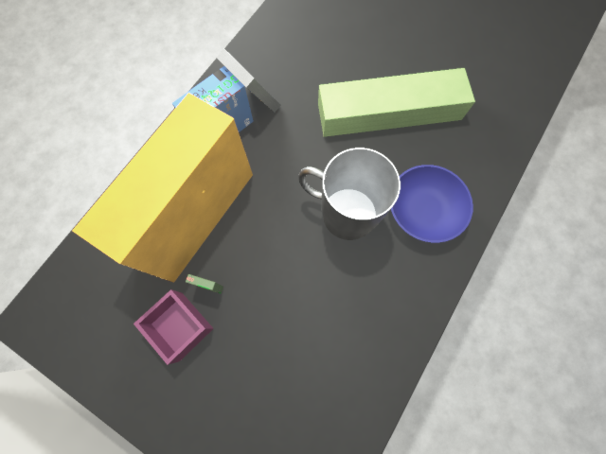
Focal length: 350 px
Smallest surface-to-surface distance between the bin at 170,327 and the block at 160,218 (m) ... 0.020
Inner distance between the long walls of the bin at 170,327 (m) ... 0.053
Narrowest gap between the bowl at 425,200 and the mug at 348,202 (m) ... 0.012
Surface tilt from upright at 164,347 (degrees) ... 2
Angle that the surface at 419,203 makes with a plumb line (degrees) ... 90
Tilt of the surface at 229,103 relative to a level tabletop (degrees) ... 89
